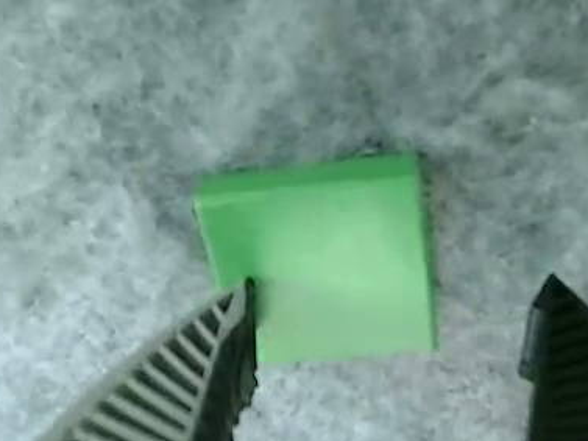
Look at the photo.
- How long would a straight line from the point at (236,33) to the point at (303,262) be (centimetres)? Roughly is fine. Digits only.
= 4
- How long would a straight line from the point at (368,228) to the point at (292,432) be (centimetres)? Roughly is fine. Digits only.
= 5
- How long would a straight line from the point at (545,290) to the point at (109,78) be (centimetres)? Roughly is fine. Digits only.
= 8
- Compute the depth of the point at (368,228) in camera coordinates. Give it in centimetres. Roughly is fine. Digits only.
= 11
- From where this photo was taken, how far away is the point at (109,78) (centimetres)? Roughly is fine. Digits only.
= 11
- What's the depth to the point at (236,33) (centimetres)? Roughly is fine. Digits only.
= 10
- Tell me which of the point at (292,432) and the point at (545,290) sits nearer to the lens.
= point at (545,290)
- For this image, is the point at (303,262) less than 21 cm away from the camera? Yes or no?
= yes
